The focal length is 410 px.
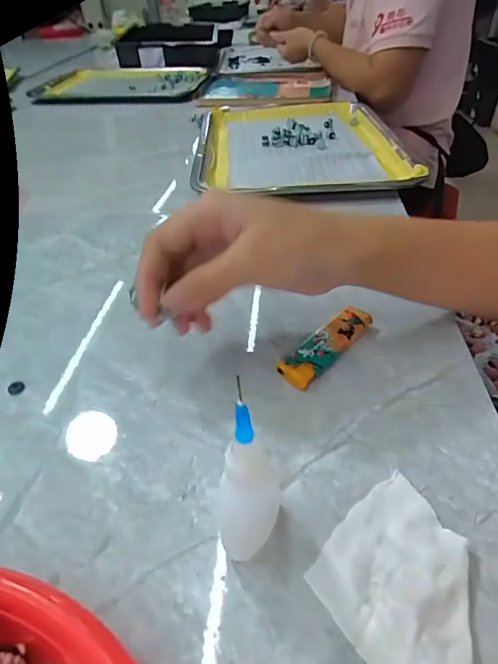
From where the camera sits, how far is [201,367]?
0.870 ft

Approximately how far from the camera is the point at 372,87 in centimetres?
78.1

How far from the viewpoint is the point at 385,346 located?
274mm

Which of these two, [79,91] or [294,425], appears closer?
[294,425]

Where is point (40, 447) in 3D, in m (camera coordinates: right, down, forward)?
(-0.113, 0.063, 0.223)

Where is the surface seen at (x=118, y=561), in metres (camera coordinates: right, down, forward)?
(-0.057, 0.099, 0.178)

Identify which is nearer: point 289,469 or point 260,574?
point 260,574

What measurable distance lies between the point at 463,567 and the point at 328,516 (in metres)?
0.056

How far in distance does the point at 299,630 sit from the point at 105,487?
0.109 metres

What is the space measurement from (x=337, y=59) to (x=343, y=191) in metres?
0.490

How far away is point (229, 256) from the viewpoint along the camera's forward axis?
0.699 feet

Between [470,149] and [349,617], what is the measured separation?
1.149 meters

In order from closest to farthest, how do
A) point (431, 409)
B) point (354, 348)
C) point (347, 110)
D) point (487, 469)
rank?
point (487, 469)
point (431, 409)
point (354, 348)
point (347, 110)

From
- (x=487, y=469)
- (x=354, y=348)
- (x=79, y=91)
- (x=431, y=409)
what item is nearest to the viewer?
(x=487, y=469)

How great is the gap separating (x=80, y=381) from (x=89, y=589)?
0.121m

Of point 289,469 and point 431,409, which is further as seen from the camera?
point 431,409

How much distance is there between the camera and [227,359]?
0.880 ft

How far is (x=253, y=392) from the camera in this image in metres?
0.246

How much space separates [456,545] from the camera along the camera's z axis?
17.2 centimetres

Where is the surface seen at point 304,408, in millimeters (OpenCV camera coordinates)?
(32, 44, 236)

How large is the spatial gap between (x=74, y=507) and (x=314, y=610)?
0.385ft

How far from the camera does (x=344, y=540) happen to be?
179 mm

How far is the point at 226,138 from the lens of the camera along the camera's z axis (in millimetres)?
604
